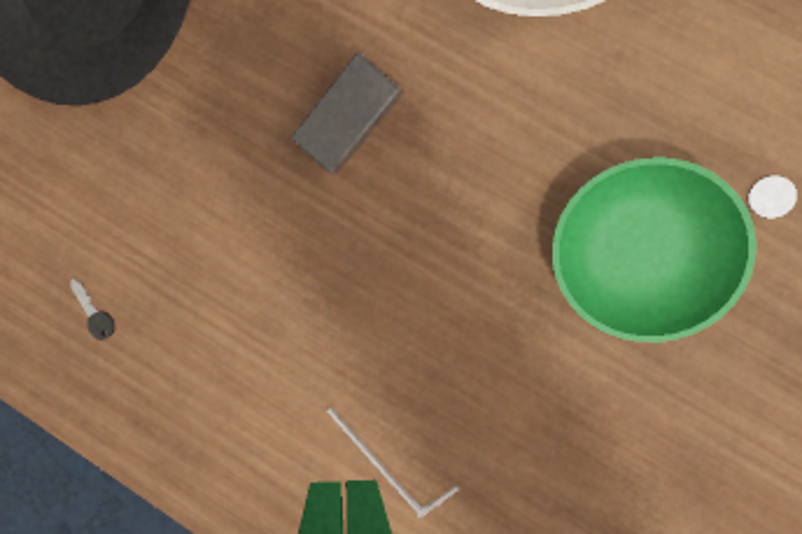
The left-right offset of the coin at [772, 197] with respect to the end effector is 0.21 meters right.
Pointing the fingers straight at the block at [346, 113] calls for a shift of 0.00 meters right and 0.04 meters up.
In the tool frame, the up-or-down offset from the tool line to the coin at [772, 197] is 0.01 meters up.
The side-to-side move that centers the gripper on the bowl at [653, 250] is 0.16 meters right.
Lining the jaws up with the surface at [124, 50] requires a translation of 0.12 meters left and 0.07 meters up.
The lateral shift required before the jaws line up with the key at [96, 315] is 0.15 meters left.
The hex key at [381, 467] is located 0.25 meters from the end effector's fingertips.
